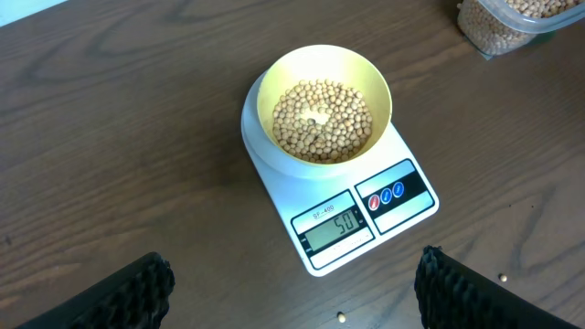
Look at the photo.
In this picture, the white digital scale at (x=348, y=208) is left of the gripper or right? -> right
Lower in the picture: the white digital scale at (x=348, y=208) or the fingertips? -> the fingertips
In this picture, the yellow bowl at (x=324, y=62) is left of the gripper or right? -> right
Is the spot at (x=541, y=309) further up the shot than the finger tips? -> no
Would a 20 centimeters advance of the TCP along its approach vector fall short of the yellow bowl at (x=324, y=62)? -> yes
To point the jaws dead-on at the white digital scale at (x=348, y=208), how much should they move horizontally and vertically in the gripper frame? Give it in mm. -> right by 54 millimeters, then down by 97 millimeters
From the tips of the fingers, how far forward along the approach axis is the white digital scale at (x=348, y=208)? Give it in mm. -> 176 millimeters
